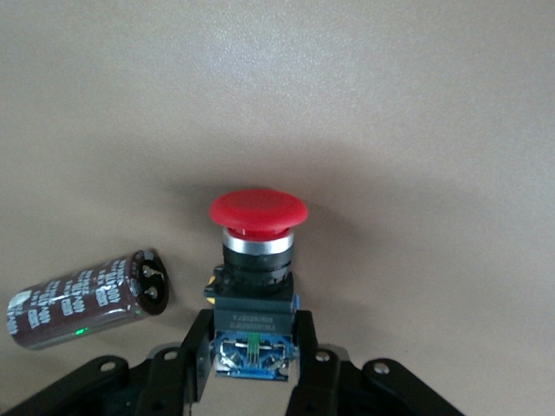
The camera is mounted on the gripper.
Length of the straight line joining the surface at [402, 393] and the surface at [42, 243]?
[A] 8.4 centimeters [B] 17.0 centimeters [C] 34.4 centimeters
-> B
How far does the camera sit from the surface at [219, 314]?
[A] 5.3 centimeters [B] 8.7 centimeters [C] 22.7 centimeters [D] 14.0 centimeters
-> D
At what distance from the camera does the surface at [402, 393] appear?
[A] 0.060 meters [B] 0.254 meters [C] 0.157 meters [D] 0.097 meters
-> D
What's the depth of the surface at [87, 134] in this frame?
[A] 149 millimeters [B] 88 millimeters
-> A
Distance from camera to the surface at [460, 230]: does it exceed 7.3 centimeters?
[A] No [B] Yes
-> B
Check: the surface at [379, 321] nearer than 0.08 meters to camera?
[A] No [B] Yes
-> A
